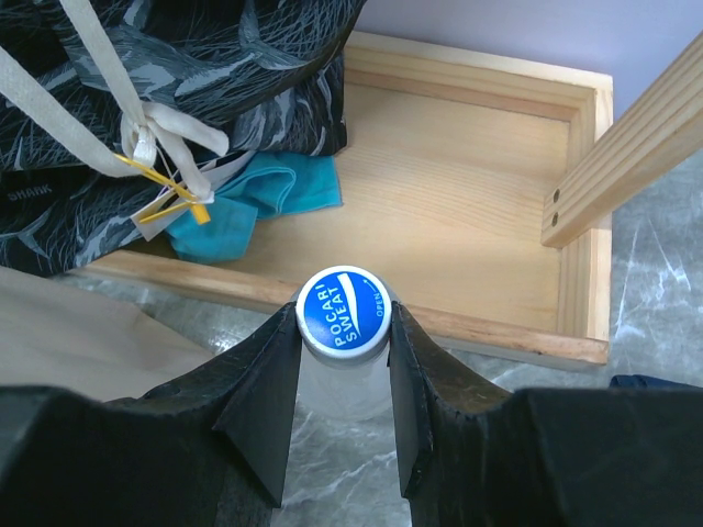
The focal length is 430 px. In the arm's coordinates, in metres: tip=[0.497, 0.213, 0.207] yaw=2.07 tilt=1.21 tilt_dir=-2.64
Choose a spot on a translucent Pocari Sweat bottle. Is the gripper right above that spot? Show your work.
Translucent Pocari Sweat bottle: pixel (343, 310)
Where the gripper would land: (344, 314)
Offset right in the image ≈ 0.001 m
Offset up in the image ≈ -0.004 m
Image right, in the arm's axes = (cos(yaw), sin(yaw)) = (cos(2.07), sin(2.07)) = (-0.479, 0.878)
Image up, in the arm's axes = (-sin(yaw), cos(yaw)) = (-0.878, -0.479)
Move = offset right × image right + offset up × image up = 0.001 × (-0.479, 0.878) + (-0.004) × (-0.878, -0.479) = (0.003, 0.003) m
Target = tip + move = (0.497, 0.213) + (0.003, 0.003) = (0.500, 0.216) m
Length of the move = √(0.003² + 0.003²) = 0.004 m
Lined up (within 0.02 m)? 0.004 < 0.02, so yes
